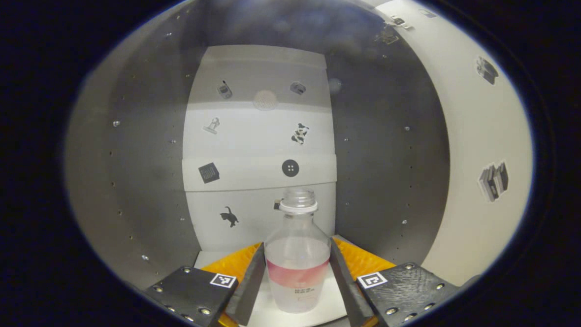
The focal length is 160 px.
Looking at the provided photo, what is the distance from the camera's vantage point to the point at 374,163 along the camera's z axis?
0.270 meters

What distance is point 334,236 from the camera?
1.272 feet

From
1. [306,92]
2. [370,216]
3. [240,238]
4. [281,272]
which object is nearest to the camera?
[281,272]

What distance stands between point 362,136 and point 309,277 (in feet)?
0.976

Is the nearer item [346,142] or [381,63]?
[381,63]

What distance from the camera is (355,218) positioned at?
1.062ft

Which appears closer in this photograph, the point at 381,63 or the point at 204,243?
the point at 381,63

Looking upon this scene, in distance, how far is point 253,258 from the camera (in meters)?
0.101

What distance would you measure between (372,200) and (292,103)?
319 millimetres

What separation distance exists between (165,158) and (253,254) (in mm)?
228

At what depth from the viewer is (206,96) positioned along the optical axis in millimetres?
308

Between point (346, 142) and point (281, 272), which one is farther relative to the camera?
point (346, 142)

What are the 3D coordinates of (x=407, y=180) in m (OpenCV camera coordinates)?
(0.184, 0.031, 0.197)

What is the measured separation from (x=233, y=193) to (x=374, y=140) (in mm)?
316

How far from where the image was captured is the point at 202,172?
0.989ft

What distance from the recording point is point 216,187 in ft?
1.019

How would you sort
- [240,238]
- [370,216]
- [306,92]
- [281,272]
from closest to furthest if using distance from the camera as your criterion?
1. [281,272]
2. [370,216]
3. [240,238]
4. [306,92]

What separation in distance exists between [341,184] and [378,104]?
0.765 feet

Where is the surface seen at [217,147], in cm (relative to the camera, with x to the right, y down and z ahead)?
(-15.9, -3.8, 31.6)

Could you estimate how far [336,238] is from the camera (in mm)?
372

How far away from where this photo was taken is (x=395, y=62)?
0.170 m

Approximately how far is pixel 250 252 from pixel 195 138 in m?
0.298

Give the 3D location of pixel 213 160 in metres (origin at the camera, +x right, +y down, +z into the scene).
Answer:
(-0.167, -0.008, 0.311)
